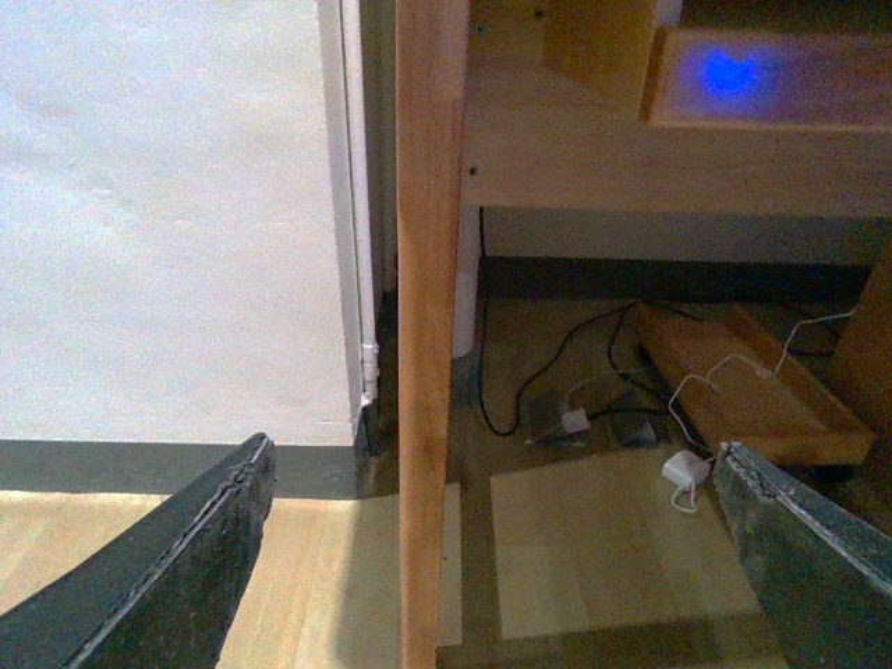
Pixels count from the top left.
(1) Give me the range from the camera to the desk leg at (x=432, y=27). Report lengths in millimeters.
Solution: approximately 267 millimeters
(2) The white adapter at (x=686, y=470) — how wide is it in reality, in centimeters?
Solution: approximately 6.1 centimeters
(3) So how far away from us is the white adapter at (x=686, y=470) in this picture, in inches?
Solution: approximately 37.3 inches
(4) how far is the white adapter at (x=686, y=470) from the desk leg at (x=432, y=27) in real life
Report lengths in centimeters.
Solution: approximately 87.9 centimeters
